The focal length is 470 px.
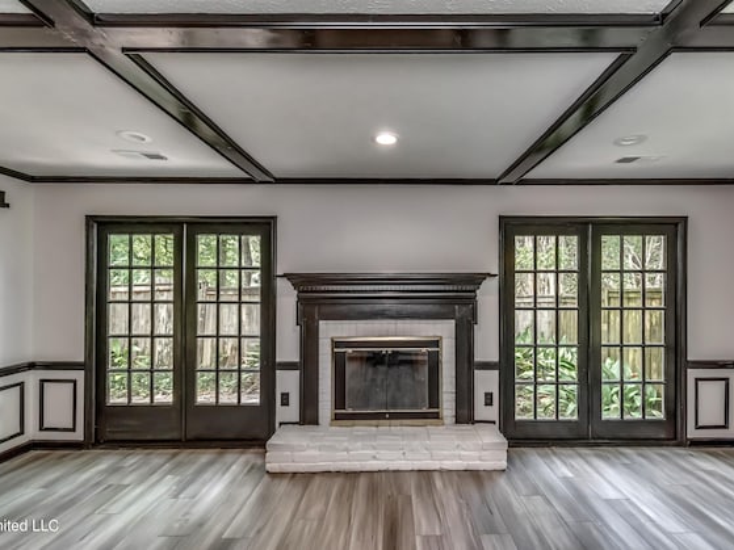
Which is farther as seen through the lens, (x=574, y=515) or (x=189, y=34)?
(x=574, y=515)

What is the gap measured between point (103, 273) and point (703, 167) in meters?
5.46

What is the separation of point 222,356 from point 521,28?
3815 mm

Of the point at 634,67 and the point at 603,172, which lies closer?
the point at 634,67

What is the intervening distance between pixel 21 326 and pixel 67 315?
1.22ft

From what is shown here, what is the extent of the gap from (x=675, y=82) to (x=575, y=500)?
2.74 meters

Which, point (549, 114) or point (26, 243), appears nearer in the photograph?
point (549, 114)

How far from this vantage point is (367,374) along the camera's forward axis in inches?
175

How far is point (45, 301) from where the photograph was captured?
4.47 meters

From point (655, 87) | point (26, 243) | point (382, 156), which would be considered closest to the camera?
point (655, 87)

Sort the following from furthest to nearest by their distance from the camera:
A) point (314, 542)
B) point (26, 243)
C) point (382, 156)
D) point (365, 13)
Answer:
1. point (26, 243)
2. point (382, 156)
3. point (314, 542)
4. point (365, 13)

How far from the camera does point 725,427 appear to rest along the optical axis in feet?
14.7

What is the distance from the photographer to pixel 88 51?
188cm

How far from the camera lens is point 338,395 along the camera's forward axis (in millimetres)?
4442

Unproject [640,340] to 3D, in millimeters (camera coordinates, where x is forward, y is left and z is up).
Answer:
(4547, -2620, -630)

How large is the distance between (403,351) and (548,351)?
1404mm

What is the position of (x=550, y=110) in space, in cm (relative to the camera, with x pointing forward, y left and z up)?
(261, -101, 90)

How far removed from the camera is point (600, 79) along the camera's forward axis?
2.18 m

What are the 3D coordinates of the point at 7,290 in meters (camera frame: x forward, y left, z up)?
(4.18, 3.17, -0.14)

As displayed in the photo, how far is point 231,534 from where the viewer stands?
2.91m

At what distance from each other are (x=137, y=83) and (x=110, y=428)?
11.6 feet

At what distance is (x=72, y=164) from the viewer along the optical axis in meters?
3.98

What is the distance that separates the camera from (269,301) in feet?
14.8
